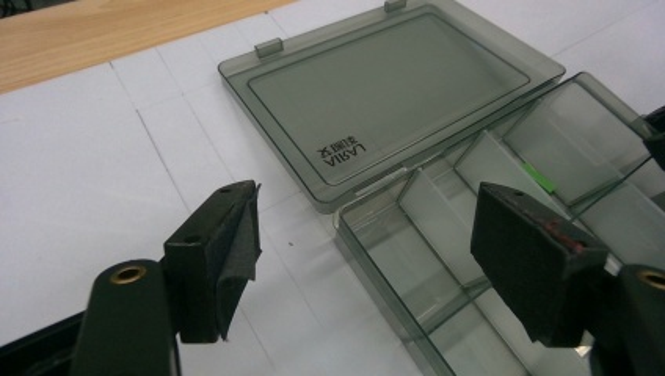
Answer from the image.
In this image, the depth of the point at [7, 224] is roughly 179 millimetres.
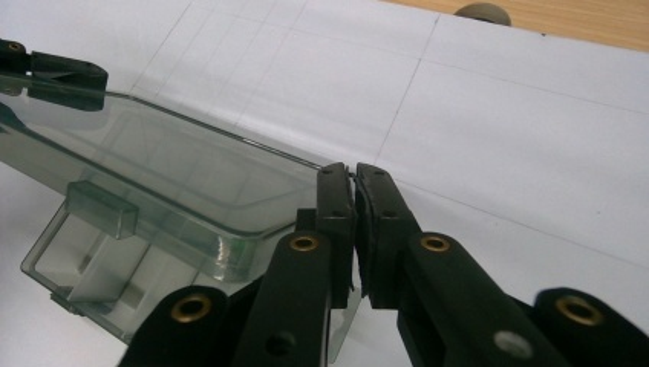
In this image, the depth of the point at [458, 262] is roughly 66 millimetres.
